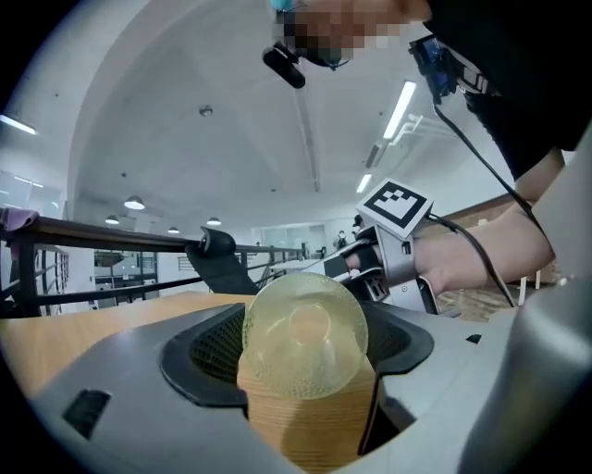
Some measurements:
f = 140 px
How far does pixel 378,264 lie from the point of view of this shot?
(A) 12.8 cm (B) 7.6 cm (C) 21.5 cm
A
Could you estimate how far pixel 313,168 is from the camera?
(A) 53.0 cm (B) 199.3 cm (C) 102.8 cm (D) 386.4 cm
D
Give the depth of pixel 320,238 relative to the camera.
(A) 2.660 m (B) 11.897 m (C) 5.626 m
C
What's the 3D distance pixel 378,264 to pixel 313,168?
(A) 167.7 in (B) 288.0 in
A
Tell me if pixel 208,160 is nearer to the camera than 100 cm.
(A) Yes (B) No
B
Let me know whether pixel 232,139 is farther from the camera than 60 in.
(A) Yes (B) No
A
